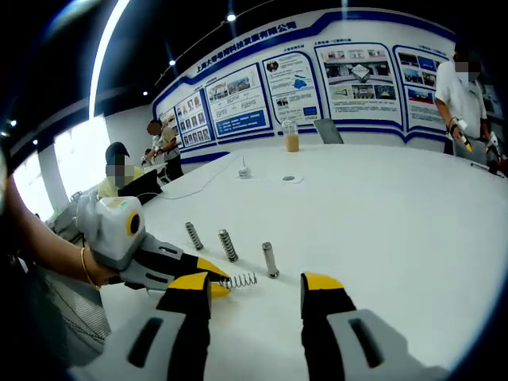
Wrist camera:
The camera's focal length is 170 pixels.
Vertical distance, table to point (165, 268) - 57 millimetres.
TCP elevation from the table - 84 millimetres.
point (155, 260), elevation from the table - 71 millimetres.
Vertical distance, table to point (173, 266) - 56 millimetres.
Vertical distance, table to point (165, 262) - 64 millimetres.
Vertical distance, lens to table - 192 millimetres.
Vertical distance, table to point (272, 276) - 0 millimetres.
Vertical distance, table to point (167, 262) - 63 millimetres.
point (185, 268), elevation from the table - 51 millimetres.
